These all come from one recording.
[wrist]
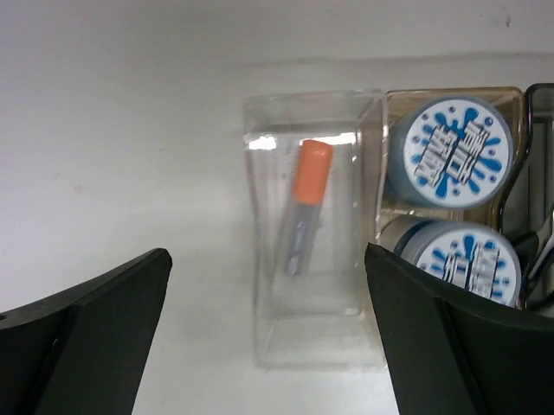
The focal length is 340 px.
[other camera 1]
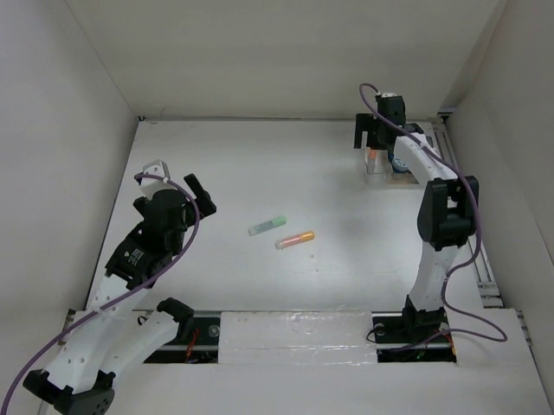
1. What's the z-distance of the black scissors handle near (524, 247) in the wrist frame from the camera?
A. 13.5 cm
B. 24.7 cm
B
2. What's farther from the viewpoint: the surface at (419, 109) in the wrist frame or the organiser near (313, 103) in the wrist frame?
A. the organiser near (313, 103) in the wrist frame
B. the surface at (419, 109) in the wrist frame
A
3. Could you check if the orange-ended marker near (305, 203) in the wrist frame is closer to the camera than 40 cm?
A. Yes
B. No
A
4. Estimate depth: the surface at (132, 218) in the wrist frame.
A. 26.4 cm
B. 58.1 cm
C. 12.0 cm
A
